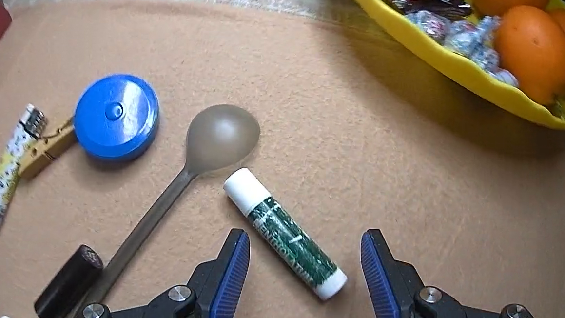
- Is the blue round lid neither right of the centre nor in the exact middle of the photo? Answer in JSON.
- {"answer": "yes"}
- Does dragging the blue round lid rightward take it away from the middle of the image? Answer in JSON.
- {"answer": "no"}
